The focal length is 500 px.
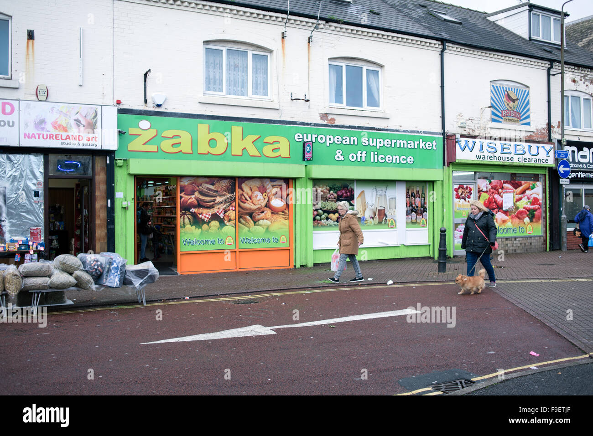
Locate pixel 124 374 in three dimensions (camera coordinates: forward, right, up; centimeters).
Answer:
(525, -179, -163)

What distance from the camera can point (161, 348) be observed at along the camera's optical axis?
6227 millimetres

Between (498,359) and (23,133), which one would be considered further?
(23,133)

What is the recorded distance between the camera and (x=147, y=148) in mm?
12578

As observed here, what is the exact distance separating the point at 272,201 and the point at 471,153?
23.8ft

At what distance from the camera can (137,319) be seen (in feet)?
26.2

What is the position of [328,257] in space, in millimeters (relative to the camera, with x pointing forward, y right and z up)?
(15055, 959, -1184)

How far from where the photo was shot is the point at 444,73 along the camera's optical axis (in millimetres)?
16875

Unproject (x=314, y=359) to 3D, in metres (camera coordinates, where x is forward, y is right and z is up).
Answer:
(5.77, 0.21, -1.62)

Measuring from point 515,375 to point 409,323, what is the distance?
2514 mm

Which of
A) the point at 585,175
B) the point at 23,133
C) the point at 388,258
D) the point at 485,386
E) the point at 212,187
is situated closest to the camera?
the point at 485,386

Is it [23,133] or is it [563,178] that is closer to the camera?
[23,133]

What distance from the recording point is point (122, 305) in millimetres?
9117

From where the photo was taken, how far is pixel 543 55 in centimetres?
1891

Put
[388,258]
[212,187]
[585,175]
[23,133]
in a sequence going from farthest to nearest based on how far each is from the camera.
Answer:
[585,175] → [388,258] → [212,187] → [23,133]

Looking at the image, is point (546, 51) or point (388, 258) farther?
point (546, 51)

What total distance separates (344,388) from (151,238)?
11.4 m

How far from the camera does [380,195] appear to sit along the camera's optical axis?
1586 cm

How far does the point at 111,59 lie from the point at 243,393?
10.2 m

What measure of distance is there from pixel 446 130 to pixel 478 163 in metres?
1.59

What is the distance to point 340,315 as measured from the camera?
815cm

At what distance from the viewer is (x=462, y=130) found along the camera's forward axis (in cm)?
1719

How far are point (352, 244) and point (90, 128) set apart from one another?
670 centimetres
